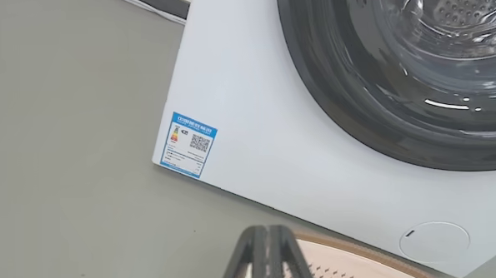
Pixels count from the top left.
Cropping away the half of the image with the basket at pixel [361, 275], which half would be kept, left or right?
Left.
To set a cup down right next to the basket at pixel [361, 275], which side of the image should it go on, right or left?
Right.
